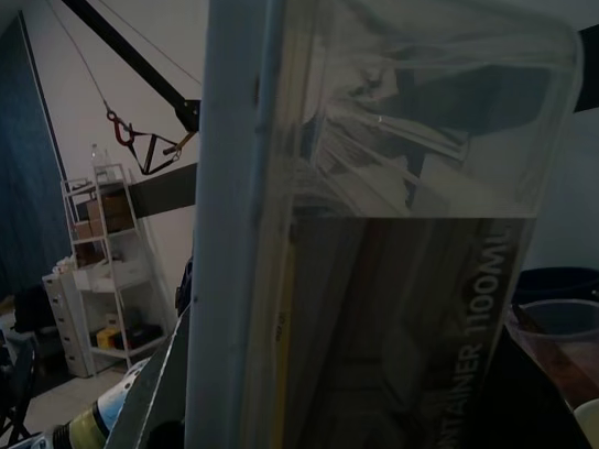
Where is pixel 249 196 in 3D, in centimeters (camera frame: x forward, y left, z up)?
(6.1, 0.7, 0.4)

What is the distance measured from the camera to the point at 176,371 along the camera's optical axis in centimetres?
7.0

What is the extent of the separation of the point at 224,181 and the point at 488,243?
3.7 cm

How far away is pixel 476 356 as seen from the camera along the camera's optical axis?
6.5 centimetres

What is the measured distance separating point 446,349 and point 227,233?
0.04 meters

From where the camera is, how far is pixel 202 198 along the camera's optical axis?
0.202 ft

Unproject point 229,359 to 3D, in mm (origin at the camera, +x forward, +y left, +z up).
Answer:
(63, 10, -19)

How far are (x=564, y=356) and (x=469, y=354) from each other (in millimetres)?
486

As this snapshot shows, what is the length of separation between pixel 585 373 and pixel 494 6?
0.50m

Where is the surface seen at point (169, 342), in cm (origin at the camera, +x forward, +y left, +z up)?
(7.5, 2.2, -2.0)

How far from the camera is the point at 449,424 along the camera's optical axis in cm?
6.8

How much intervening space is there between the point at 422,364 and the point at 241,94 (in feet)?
0.15

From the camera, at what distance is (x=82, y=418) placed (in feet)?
1.15

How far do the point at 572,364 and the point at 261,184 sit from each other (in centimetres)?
50.9

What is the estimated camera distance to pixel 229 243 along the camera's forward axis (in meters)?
0.06

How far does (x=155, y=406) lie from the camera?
6.5 cm

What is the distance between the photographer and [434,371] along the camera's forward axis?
6.6cm

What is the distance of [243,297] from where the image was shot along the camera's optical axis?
6.3 centimetres
